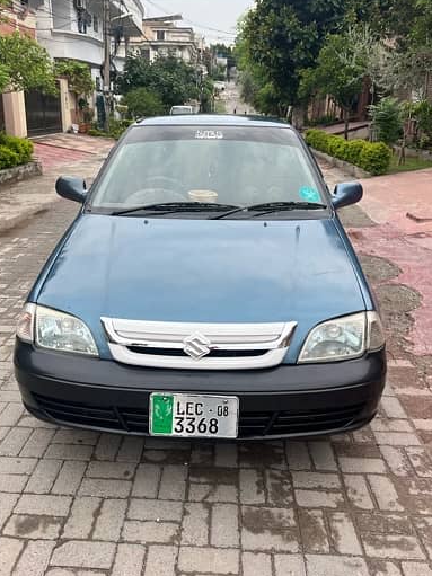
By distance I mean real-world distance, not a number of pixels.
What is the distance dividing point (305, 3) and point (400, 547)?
25571 mm

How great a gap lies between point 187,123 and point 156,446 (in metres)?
2.38

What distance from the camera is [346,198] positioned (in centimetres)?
379

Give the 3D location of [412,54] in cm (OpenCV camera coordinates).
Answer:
(544, -648, 1469)

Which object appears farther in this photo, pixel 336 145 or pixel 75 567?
pixel 336 145

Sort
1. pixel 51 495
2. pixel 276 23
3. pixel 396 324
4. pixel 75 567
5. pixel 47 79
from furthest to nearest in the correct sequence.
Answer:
pixel 276 23 → pixel 47 79 → pixel 396 324 → pixel 51 495 → pixel 75 567

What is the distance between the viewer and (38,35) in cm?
2557

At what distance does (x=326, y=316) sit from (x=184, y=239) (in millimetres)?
903

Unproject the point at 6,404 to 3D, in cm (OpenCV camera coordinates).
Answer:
(-130, 72, 328)

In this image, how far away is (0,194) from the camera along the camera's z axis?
1088 centimetres

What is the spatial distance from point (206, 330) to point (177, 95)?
3474 cm

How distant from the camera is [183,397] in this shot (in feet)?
7.40

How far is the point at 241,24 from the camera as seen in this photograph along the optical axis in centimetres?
4700

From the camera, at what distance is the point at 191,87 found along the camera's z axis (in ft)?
122

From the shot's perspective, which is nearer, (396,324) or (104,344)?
(104,344)

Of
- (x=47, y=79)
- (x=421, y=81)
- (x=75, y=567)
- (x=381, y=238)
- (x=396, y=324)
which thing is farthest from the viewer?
(x=421, y=81)

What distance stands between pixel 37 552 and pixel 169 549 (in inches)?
21.2

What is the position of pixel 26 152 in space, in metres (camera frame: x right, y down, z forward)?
(-4.74, -3.39, 13.07)

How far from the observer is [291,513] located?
2.46 metres

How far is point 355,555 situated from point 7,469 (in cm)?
170

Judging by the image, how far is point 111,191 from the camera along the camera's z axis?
11.4ft

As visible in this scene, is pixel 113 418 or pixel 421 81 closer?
pixel 113 418

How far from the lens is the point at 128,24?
36.1 metres
